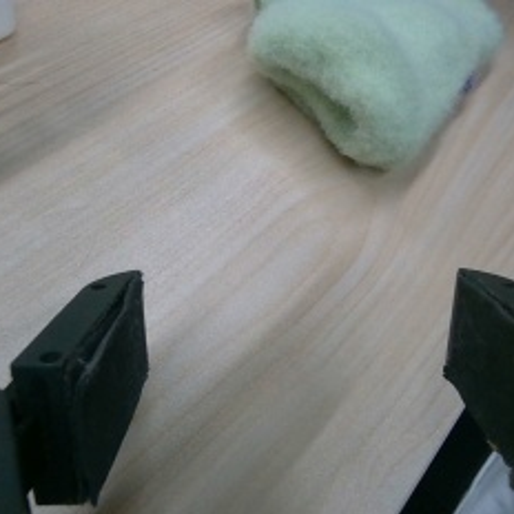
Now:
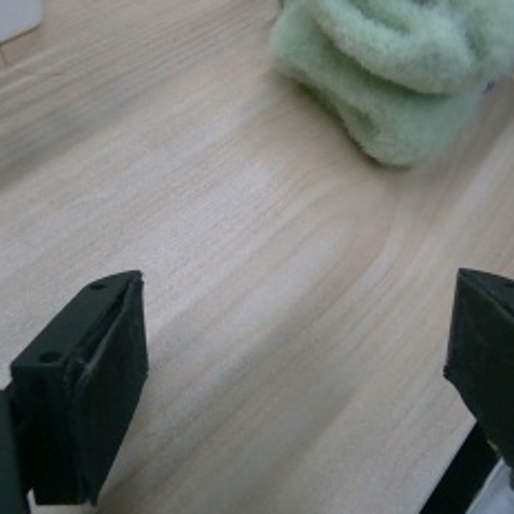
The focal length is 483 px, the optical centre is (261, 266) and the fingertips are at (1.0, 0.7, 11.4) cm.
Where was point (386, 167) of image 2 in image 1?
[363, 168]
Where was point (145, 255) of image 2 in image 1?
[119, 264]
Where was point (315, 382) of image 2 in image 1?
[291, 389]
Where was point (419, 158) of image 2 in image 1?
[396, 157]
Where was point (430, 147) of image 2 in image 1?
[407, 146]
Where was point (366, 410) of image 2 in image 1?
[342, 419]
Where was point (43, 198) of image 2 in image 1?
[15, 208]
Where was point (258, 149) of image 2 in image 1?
[233, 156]
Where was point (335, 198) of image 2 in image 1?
[311, 203]
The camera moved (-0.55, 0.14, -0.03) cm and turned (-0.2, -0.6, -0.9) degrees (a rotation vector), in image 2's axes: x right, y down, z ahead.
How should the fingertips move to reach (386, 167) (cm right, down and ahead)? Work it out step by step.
Same point in image 1: (363, 168)
Lens distortion: small
Corrected for the turn = (363, 168) rotated by (0.2, 0.6, 0.9) degrees = (370, 168)
Shift in x = 370 - 386 = -16 px
Pixels from centre = 370 - 261 = 109 px
Depth = (focal length * move right - pixels from centre * move ahead) / shift = (483 * (-0.55) - 109 * (-0.03)) / (-16) = (-265.65 - (-3.27)) / (-16) = -262.38 / (-16) = 16.4 cm
Right of the camera = (x - centre x) * depth / focal length = (386 - 261) * 16.4 / 483 = 4.2 cm
Down from the camera = (y - centre y) * depth / focal length = (167 - 266) * 16.4 / 483 = -3.4 cm
Offset = (right, down, depth) - fingertips = (4.2, -3.4, 16.4) - (1.0, 0.7, 11.4) = (3.2, -4.1, 5.0) cm
Between the fingers? no
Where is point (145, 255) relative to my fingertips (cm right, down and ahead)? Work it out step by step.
Same point in image 1: (119, 264)
Lens distortion: small
Corrected for the turn = (119, 264) rotated by (0.2, 0.6, 0.9) degrees = (125, 260)
Shift in x = 125 - 145 = -20 px
Pixels from centre = 125 - 261 = -136 px
Depth = (focal length * move right - pixels from centre * move ahead) / shift = (483 * (-0.55) - (-136) * (-0.03)) / (-20) = (-265.65 - 4.08) / (-20) = -269.73 / (-20) = 13.5 cm
Right of the camera = (x - centre x) * depth / focal length = (145 - 261) * 13.5 / 483 = -3.2 cm
Down from the camera = (y - centre y) * depth / focal length = (255 - 266) * 13.5 / 483 = -0.3 cm
Offset = (right, down, depth) - fingertips = (-3.2, -0.3, 13.5) - (1.0, 0.7, 11.4) = (-4.2, -1.0, 2.1) cm
Between the fingers? no
